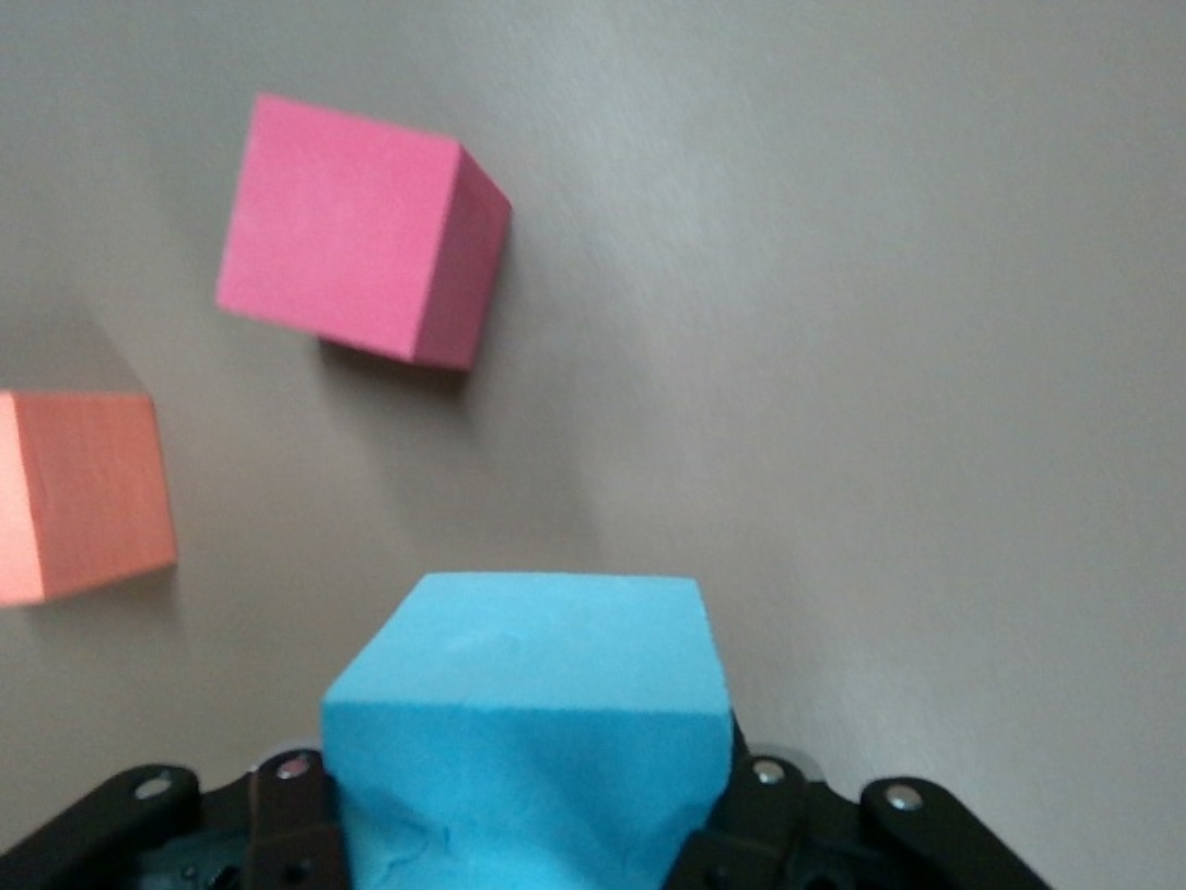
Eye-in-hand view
the loose orange block at <78, 490> distance from the blue cube at <529, 733>:
0.20 meters.
the loose red block at <356, 228> camera depth:
0.19 meters.
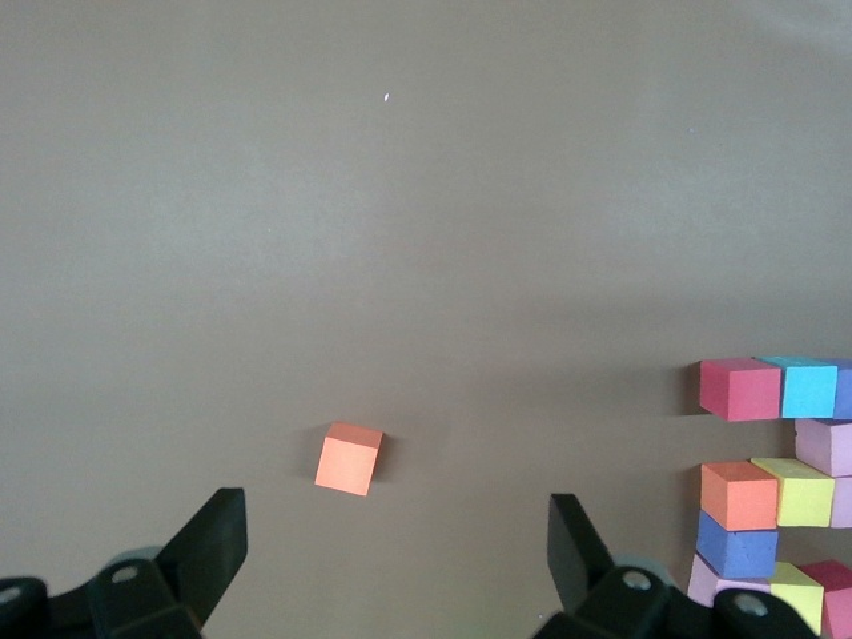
the loose orange block camera depth:
0.59 meters.
